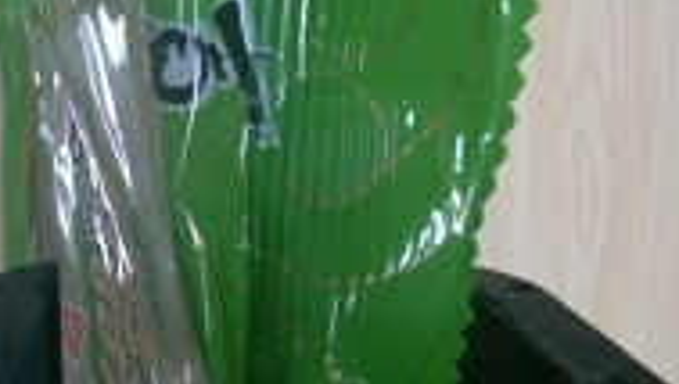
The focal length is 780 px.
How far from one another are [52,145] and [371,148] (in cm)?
8.4

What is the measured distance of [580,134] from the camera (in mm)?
265

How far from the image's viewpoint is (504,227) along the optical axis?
0.256 m

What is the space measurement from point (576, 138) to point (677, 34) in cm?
4.7

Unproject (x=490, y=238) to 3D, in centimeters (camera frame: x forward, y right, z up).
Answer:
(25.4, 4.5, -1.5)

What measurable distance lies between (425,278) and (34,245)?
122mm

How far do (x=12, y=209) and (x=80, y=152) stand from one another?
9.4cm

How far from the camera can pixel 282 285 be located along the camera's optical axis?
0.178 feet

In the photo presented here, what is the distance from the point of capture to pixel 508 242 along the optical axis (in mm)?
258

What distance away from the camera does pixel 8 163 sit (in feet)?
0.584

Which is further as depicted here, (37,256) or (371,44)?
(37,256)

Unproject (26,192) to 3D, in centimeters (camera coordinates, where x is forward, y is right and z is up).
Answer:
(16.0, -6.7, 0.0)

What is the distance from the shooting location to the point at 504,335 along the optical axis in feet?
0.292

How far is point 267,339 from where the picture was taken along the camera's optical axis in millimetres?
55

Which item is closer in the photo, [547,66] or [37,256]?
[37,256]

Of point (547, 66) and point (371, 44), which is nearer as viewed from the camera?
point (371, 44)

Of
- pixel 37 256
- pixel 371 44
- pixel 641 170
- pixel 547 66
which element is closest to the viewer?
pixel 371 44

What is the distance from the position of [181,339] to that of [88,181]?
3.9cm

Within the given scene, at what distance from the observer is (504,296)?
0.311 ft

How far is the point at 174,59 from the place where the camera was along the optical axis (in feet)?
0.206

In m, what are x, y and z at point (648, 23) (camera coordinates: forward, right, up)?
(0.271, 0.093, 0.051)

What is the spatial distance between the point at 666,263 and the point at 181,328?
26.0 centimetres

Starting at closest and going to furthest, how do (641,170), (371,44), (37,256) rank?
1. (371,44)
2. (37,256)
3. (641,170)
